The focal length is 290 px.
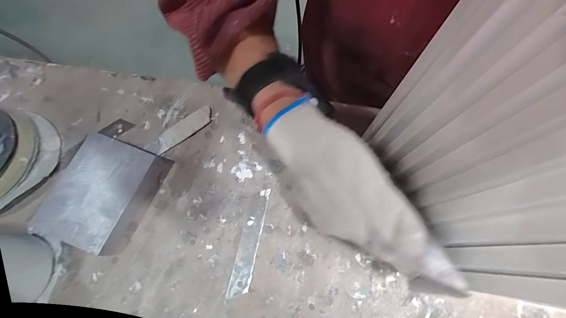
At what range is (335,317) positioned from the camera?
260 mm

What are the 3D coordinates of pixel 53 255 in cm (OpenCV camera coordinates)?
(-21.3, 9.0, 27.2)

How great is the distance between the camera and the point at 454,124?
0.166m

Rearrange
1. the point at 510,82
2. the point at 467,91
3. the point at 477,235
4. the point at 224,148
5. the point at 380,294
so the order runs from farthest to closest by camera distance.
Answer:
the point at 224,148 → the point at 380,294 → the point at 477,235 → the point at 467,91 → the point at 510,82

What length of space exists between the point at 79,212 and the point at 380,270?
0.915 ft

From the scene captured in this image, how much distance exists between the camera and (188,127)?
1.026 ft

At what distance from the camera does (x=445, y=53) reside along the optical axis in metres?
0.149

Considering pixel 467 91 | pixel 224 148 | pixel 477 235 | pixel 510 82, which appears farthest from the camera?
pixel 224 148

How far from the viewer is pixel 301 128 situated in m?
0.214

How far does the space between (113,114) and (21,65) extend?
154mm

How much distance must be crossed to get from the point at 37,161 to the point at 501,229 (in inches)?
15.65

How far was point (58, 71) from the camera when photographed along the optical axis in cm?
34.9

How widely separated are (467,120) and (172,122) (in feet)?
0.896

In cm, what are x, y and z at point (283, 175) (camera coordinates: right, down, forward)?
(0.1, 1.7, 30.0)

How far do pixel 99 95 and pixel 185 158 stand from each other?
0.129 meters

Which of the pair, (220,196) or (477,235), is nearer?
(477,235)

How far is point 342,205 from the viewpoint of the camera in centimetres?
19.7

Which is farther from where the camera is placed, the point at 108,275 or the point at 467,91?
the point at 108,275

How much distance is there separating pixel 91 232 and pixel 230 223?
12.0cm

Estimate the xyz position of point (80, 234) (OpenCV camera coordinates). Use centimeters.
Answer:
(-17.8, 6.6, 25.6)

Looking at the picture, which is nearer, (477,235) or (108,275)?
(477,235)

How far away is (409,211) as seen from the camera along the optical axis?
7.37 inches

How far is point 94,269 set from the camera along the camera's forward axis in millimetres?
271
